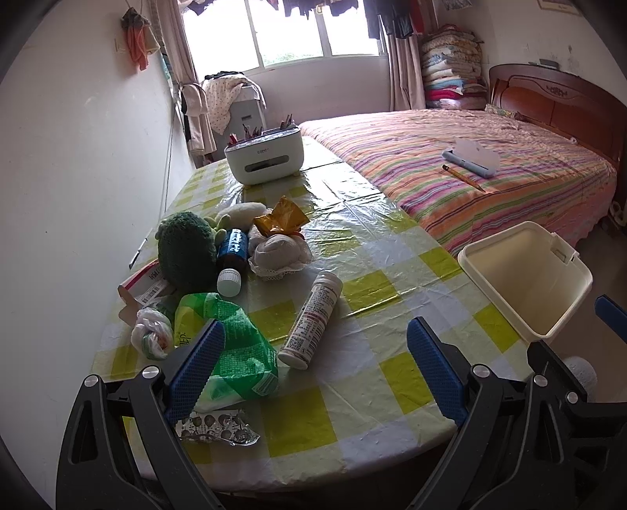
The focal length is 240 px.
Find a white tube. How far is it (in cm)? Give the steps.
Pixel: (311, 320)
Endpoints: (298, 313), (326, 327)
Span in pixels = sqrt((326 - 298)**2 + (327 - 313)**2) = 31 px
Actual span ~ 2.9 cm
Distance from the camera = focal length * actual span / span in pixels = 240 * 2.9 / 31 = 22.5 cm
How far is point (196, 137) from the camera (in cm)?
145.6
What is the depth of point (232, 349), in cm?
21.2
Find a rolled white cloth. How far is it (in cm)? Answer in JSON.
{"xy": [280, 251], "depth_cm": 29.9}
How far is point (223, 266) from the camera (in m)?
0.303
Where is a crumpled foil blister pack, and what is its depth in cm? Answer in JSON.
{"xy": [215, 425], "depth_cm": 16.4}
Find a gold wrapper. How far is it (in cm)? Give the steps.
Pixel: (280, 219)
Endpoints: (263, 236), (300, 208)
Span in pixels = sqrt((300 - 263)**2 + (236 - 208)**2) = 46 px
Actual span ~ 6.5 cm
Distance from the camera = focal length * actual span / span in pixels = 240 * 6.5 / 46 = 33.9 cm
